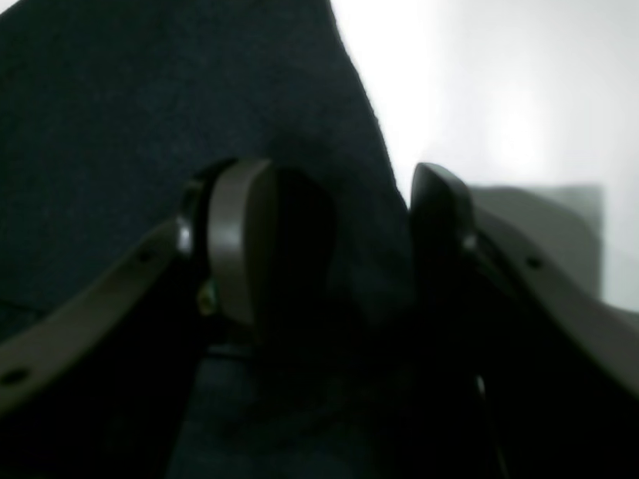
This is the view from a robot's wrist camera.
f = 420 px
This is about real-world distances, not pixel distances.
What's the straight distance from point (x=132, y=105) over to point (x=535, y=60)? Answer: 11.7 centimeters.
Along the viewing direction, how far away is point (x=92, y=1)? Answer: 14.4 centimeters.
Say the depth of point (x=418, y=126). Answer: 11.5 centimeters.
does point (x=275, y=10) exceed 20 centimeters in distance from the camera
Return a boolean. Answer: False
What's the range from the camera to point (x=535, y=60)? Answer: 10.3 centimeters.
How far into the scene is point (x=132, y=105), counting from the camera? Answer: 13.5 centimeters.
